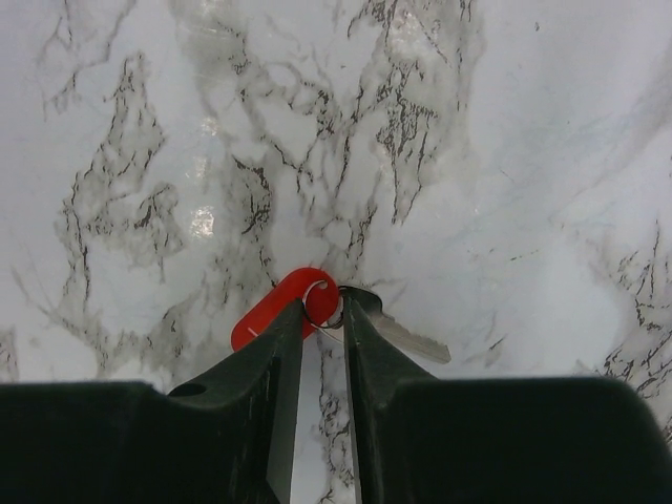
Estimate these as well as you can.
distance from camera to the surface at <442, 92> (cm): 13.3
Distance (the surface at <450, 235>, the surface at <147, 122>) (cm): 11.0
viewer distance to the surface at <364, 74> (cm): 13.1
